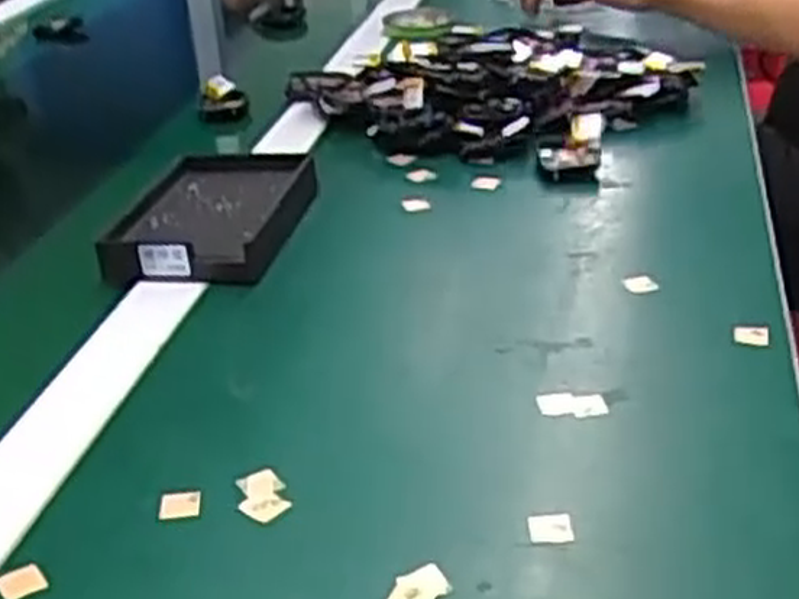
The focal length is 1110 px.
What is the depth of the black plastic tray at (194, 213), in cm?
64.7
